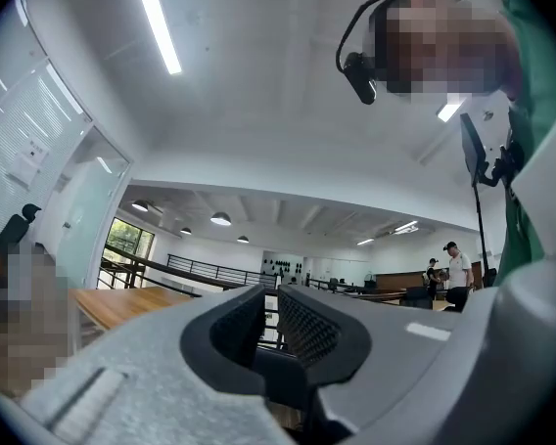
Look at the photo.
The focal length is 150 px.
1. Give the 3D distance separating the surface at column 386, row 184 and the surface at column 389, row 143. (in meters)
1.17 m
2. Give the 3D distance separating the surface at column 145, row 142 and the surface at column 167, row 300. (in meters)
2.83 m
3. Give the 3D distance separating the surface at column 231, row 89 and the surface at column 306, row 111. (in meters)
1.37 m
